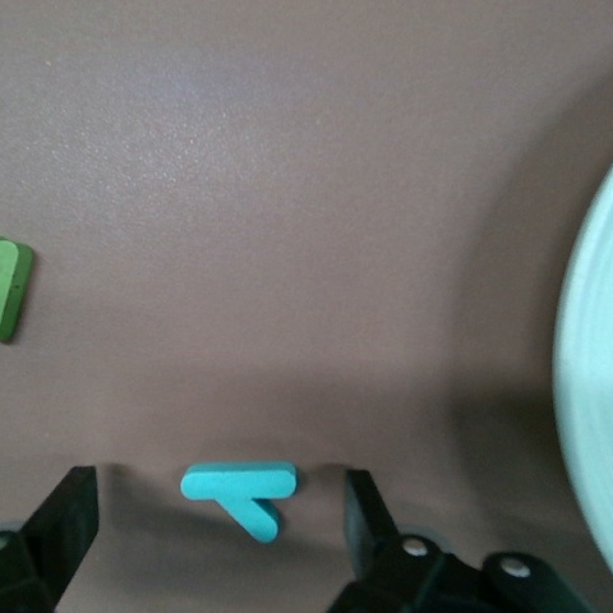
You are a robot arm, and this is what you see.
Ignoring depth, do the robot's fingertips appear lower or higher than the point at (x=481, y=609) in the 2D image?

Higher.

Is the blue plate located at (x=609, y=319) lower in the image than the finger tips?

No.

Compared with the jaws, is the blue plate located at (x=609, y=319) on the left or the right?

Right.

